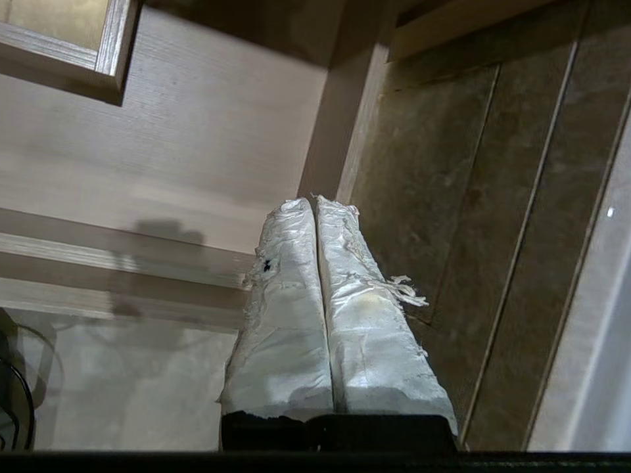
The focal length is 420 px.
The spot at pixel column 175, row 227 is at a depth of 20.3 in.
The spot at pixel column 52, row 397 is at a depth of 29.3 in.
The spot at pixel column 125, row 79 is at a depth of 18.1 in.
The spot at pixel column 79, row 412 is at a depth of 30.2 in.
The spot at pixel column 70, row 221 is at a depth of 18.2 in.
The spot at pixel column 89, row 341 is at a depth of 29.6 in.
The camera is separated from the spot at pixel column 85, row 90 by 17.5 in.
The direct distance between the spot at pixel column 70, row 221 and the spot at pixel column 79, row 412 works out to 19.7 in.
